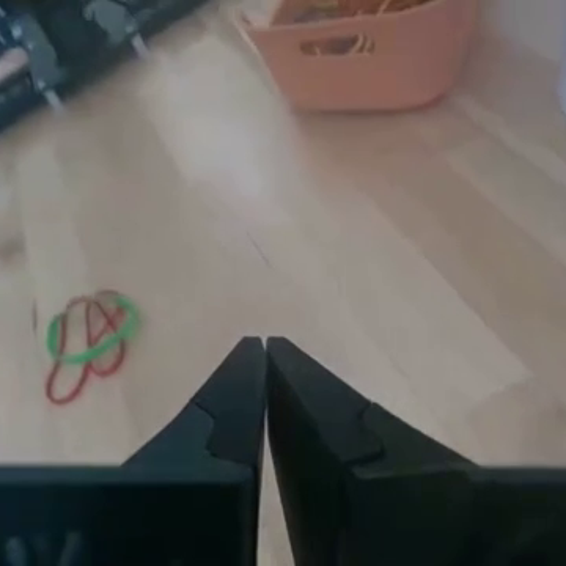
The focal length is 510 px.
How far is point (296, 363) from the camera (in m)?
0.091
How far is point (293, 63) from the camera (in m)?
0.327
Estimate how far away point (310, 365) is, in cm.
8.9
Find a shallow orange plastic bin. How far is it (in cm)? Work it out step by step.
Position in the image: (393, 69)
Endpoints: (260, 55), (466, 55)
Span in the image = 466 − 260 = 206 px
Physical span ≈ 12.8 cm
Distance from the camera = focal length × physical span ÷ span in the image = 510 × 12.8 ÷ 206 = 31.7 cm
